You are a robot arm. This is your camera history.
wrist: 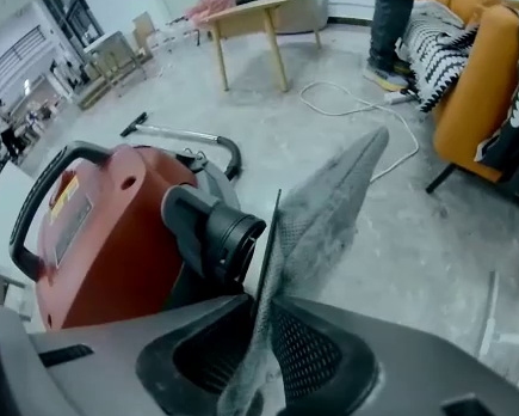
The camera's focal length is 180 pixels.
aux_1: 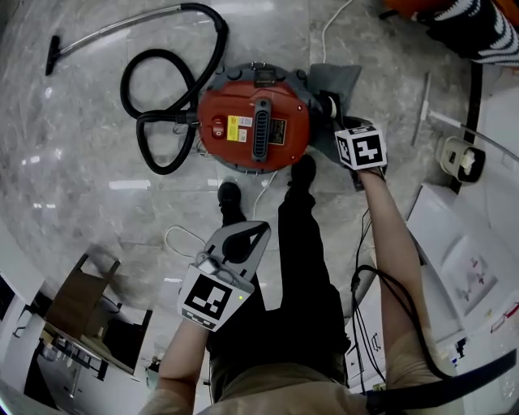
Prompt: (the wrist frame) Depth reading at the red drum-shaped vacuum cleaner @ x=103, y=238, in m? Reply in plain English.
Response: The distance from the camera to the red drum-shaped vacuum cleaner @ x=103, y=238 is 0.089 m.

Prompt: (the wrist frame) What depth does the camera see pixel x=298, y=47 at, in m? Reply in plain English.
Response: Along the camera's viewing axis, pixel x=298, y=47 is 1.277 m out.

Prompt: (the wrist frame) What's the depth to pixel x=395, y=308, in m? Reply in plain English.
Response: Relative to the camera, pixel x=395, y=308 sits at a depth of 0.361 m.

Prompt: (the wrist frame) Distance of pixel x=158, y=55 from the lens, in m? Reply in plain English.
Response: In camera coordinates, pixel x=158, y=55 has a depth of 2.848 m.

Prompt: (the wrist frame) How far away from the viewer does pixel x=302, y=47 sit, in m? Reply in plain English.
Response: From the lens, pixel x=302, y=47 is about 1.264 m away.

